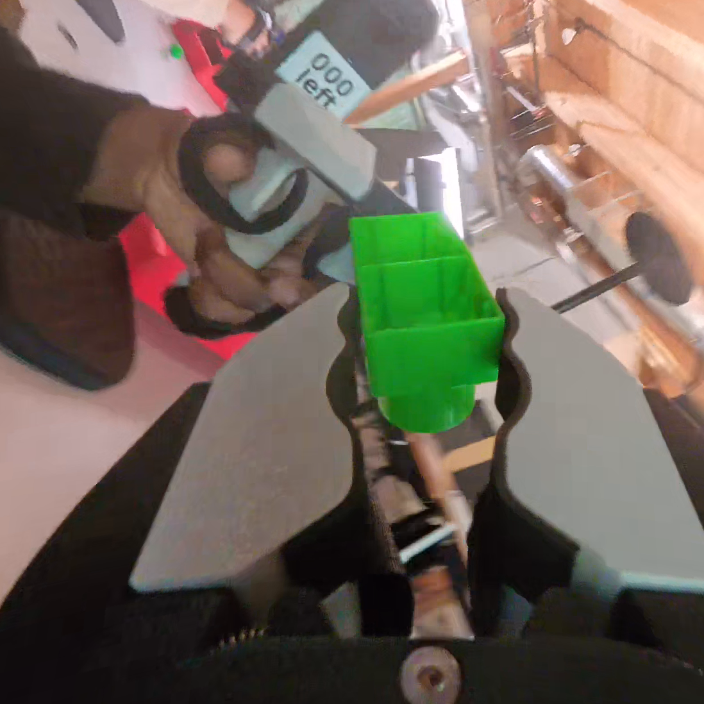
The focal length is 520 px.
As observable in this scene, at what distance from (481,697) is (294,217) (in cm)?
19.8

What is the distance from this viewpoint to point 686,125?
3.51m

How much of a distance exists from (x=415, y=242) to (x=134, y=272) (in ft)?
1.30

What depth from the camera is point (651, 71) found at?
11.751 feet

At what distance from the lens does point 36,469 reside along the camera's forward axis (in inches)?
12.83

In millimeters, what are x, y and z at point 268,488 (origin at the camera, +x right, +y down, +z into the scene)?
(-11, 19, 78)

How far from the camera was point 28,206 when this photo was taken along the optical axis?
278 millimetres

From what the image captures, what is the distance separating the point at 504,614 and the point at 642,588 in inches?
15.33

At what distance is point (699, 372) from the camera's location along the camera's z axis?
170.80 inches

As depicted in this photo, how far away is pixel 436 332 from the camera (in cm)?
11.2

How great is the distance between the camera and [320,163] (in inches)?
5.53

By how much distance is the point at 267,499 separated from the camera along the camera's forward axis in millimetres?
76

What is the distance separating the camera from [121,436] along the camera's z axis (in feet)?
1.33

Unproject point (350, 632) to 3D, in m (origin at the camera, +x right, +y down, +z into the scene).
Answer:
(0.002, 0.079, 0.153)

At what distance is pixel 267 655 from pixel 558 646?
0.03 metres

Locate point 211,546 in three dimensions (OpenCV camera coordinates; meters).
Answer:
(-0.017, 0.024, 0.071)
